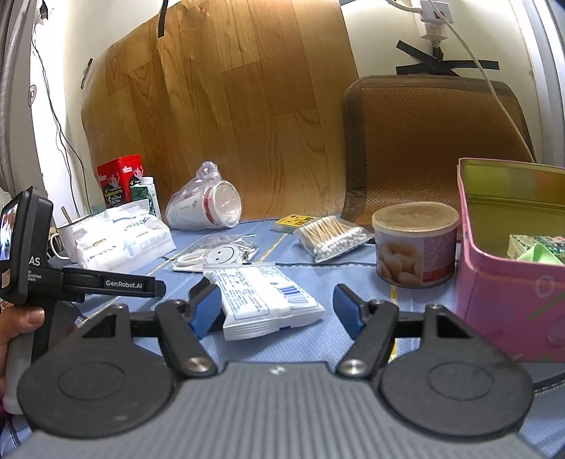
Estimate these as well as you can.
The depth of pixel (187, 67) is 48 centimeters.
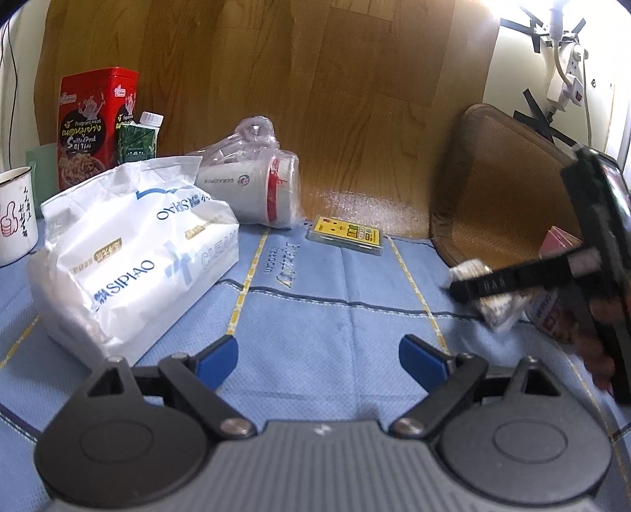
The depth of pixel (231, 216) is 22 centimeters.
